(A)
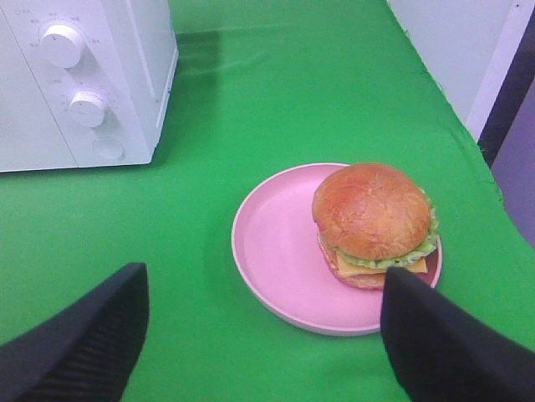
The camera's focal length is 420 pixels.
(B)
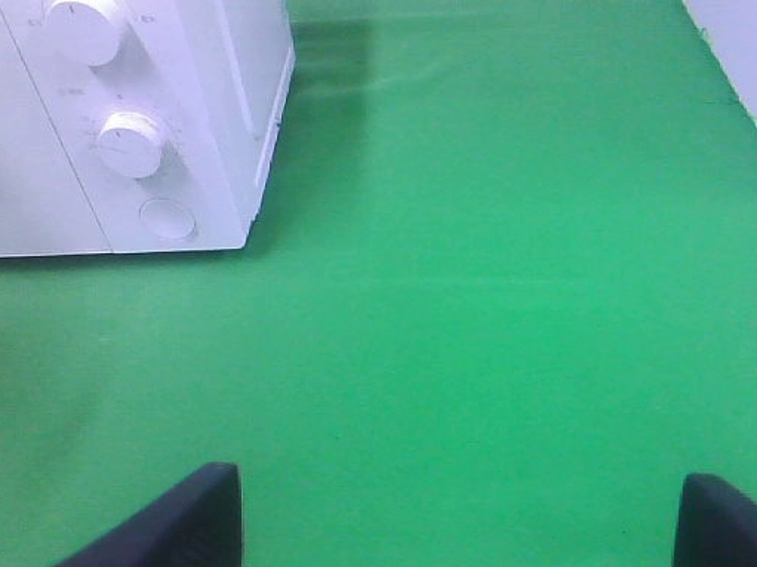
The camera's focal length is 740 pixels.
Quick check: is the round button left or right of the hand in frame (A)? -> Left
